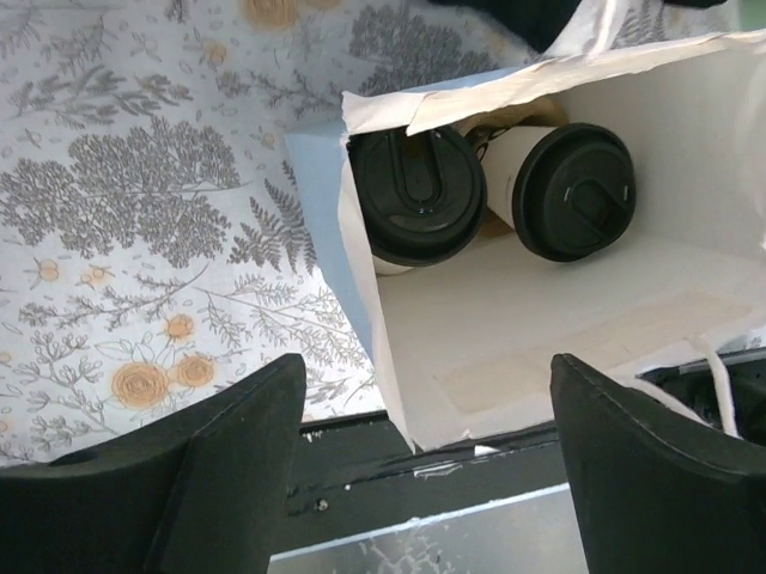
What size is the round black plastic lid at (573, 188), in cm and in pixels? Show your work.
Physical size ≈ 8.4 cm
Endpoints: (573, 124), (573, 260)
Size in pixels = 260 - 124 = 136 px
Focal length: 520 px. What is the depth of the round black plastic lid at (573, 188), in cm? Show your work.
Depth = focal length × physical size / size in pixels = 520 × 8.4 / 136 = 32.1 cm
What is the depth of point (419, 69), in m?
0.41
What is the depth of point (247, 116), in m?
0.38
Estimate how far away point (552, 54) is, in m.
0.41
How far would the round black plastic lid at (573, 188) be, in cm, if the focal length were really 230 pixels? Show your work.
Depth = focal length × physical size / size in pixels = 230 × 8.4 / 136 = 14.2 cm
